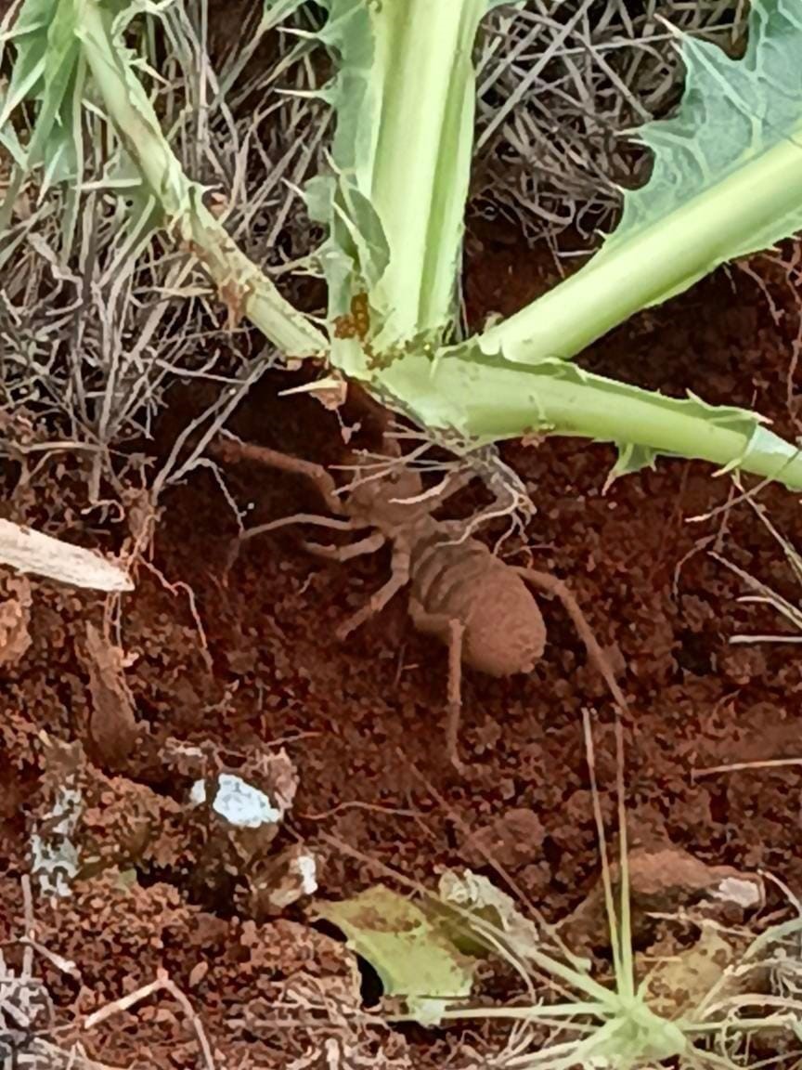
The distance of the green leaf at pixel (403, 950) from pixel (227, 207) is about 4 inches.
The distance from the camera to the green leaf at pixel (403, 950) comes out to 12 inches.
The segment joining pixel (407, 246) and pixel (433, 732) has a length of 3 inches.
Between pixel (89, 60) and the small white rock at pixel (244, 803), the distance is 4 inches.
